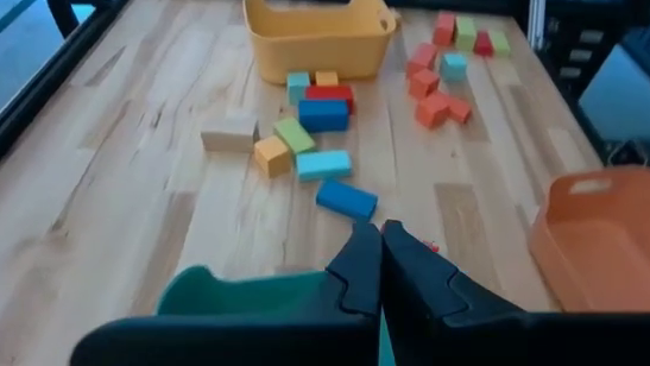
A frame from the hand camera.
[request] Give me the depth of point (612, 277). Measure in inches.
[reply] Around 14.4 in.
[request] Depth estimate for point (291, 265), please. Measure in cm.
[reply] Roughly 37.2 cm.
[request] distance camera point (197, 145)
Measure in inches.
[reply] Maybe 18.4 in.
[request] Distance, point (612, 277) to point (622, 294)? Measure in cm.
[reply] My estimate is 1.8 cm.
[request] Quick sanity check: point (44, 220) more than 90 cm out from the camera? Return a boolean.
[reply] False
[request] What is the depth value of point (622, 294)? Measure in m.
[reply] 0.353 m, roughly.
